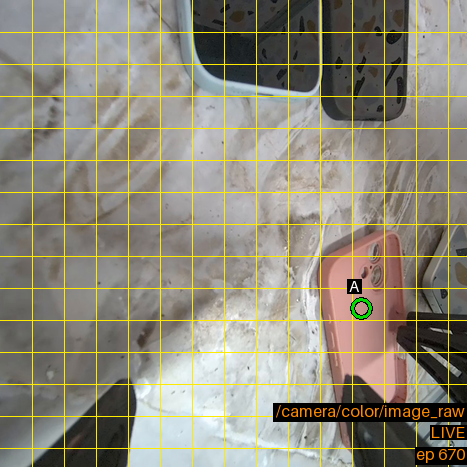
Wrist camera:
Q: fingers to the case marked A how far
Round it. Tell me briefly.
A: 13 cm away.
